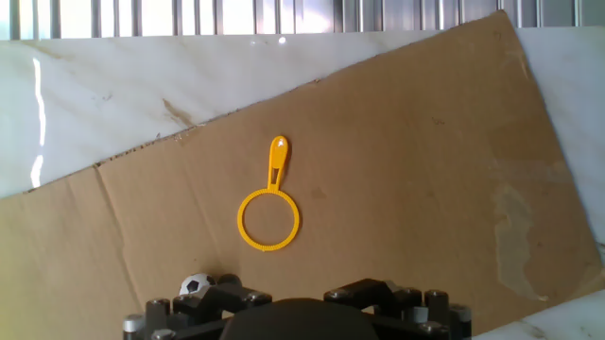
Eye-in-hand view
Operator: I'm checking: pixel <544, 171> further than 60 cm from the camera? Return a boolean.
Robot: False
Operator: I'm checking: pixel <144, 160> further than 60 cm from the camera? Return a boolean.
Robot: False
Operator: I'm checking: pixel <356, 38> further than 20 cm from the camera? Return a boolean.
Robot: True
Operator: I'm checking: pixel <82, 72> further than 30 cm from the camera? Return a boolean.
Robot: True
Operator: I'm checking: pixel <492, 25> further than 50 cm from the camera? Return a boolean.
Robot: False
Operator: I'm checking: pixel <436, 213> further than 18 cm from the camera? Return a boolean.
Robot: True
